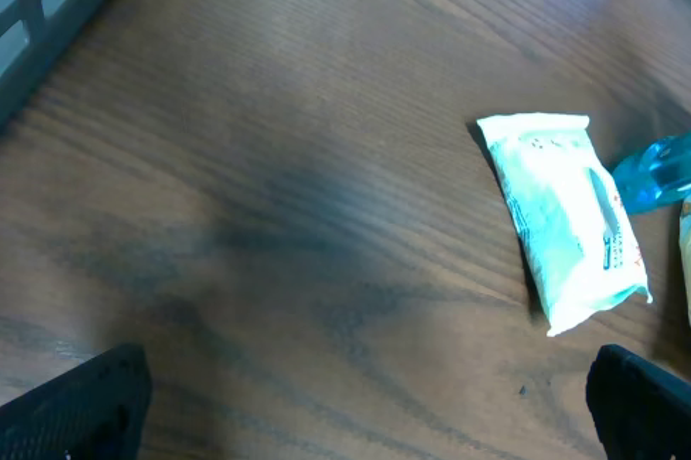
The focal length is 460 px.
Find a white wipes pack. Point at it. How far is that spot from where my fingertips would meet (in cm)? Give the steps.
Where the fingertips would meet: pixel (360, 370), depth ≈ 9.5 cm
White wipes pack: pixel (571, 222), depth ≈ 23.3 cm
Ahead = object depth - fingertip depth = 23.3 - 9.5 = 13.8 cm
Right of the fingertips ≈ 10.6 cm
Down from the fingertips ≈ -2.6 cm
Straight-line distance = √(ahead² + right² + down²) = √(13.8² + 10.6² + (-2.6)²) = 17.6 cm
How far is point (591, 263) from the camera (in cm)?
22.8
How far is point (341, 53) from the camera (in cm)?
25.7
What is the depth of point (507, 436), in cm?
21.9
